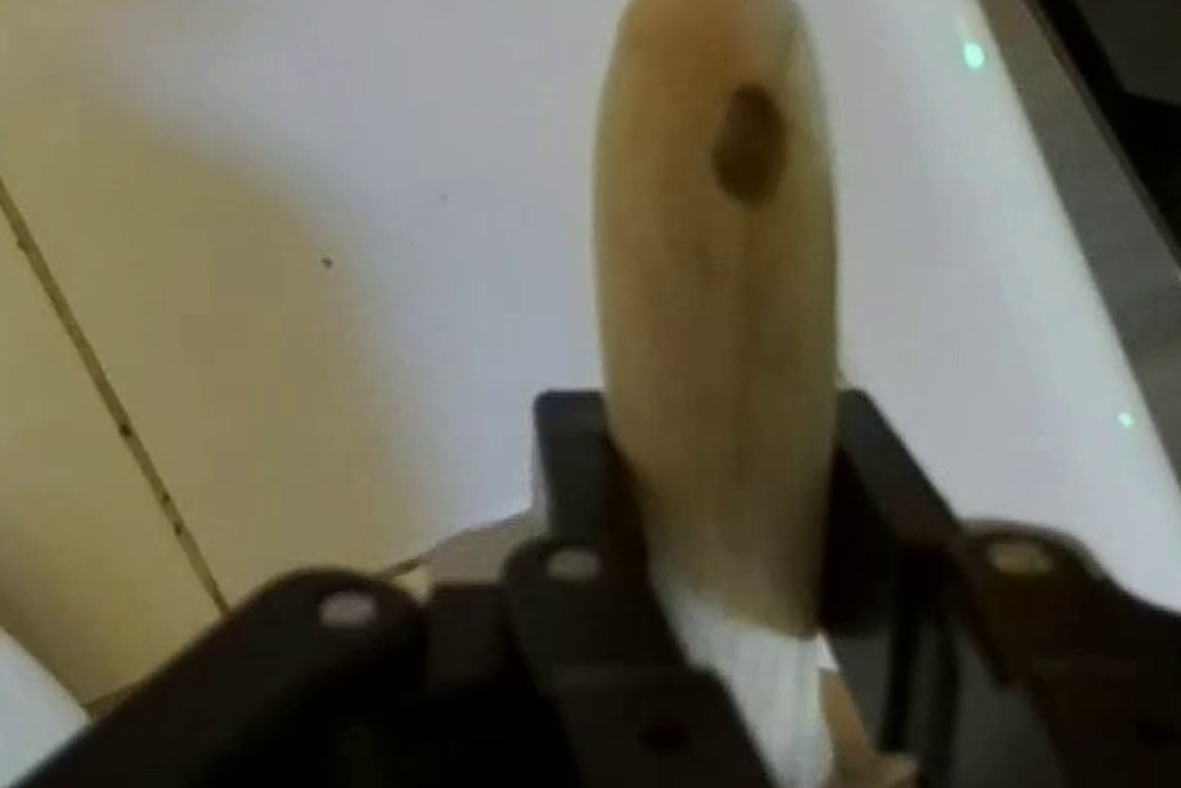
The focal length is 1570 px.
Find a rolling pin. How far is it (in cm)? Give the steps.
Location: (707, 176)
Opposite edges: (605, 379), (836, 375)
Size in pixels = sqrt((836 - 605)^2 + (379 - 375)^2) = 231 px
Real size: about 2.2 cm
Depth = focal length * real size / size in pixels = 1570 * 2.2 / 231 = 15.0 cm
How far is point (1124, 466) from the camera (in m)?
0.240
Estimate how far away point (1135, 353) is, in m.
1.090
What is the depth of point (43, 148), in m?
0.246
